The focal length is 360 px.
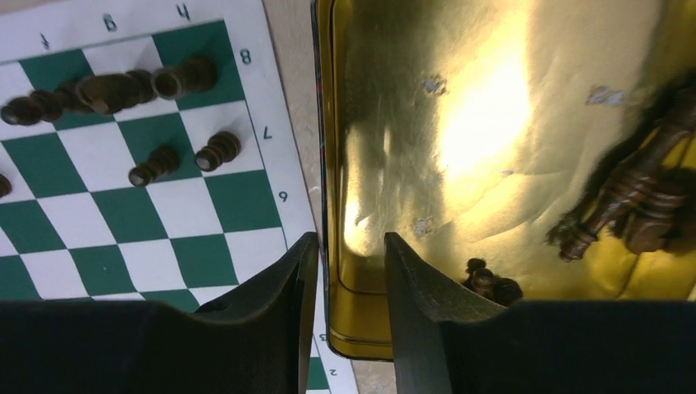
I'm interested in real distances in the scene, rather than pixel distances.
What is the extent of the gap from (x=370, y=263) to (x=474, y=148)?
0.090m

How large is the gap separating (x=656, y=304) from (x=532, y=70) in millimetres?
153

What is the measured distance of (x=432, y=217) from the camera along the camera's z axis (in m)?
0.198

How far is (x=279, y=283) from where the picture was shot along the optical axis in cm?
9.0

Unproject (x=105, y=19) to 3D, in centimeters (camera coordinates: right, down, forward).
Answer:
(-11.7, -8.6, 16.6)

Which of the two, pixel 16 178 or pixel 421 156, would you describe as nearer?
pixel 421 156

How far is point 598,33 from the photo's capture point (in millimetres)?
152

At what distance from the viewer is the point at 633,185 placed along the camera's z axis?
16.3cm

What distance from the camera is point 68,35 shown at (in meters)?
0.170

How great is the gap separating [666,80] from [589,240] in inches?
3.14

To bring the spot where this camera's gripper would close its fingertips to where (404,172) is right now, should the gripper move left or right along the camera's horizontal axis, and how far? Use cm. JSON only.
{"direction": "right", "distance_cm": 2.8}

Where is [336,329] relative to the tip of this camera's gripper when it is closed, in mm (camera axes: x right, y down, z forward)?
(-8, 50, 35)

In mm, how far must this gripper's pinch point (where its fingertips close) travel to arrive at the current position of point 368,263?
70

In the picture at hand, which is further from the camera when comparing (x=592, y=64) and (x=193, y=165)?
(x=193, y=165)

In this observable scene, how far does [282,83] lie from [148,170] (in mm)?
80

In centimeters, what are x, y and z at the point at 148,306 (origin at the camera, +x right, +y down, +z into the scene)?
(-2.0, 1.0, 3.4)

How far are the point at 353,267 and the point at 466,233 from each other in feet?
0.229

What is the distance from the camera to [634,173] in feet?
0.533

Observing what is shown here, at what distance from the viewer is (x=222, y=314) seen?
6.8 cm

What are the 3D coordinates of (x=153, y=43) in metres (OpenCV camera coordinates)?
(-0.097, -0.076, 0.169)

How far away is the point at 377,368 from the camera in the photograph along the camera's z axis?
0.855ft

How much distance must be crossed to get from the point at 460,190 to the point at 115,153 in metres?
0.191

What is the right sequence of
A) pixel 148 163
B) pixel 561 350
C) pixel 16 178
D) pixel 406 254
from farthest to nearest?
pixel 16 178, pixel 148 163, pixel 406 254, pixel 561 350

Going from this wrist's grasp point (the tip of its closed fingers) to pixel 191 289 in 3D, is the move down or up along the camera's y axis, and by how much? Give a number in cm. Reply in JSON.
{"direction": "down", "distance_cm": 4.3}

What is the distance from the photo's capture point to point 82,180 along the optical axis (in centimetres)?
20.6

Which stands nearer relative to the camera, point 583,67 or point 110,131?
point 583,67

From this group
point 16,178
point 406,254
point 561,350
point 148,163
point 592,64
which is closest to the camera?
point 561,350
